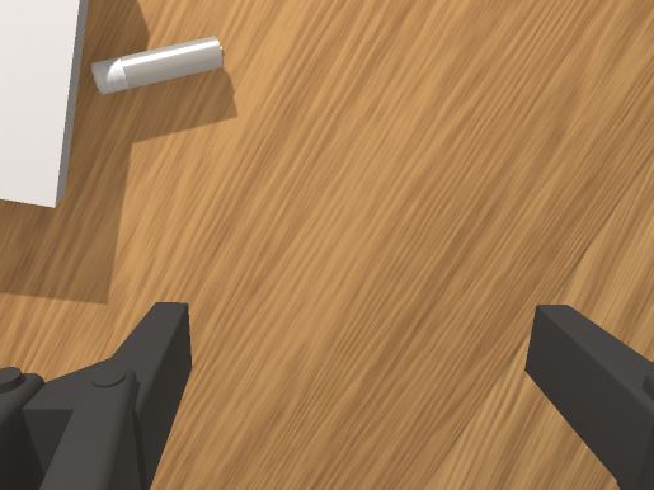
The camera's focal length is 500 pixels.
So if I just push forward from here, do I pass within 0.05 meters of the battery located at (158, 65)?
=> no
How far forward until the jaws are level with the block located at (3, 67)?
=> approx. 6.5 centimeters
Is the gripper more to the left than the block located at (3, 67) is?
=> no
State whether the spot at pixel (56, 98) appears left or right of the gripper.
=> left
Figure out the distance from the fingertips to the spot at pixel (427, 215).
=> approx. 13.3 centimeters
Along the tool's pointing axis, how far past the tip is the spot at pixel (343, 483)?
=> approx. 11.6 centimeters
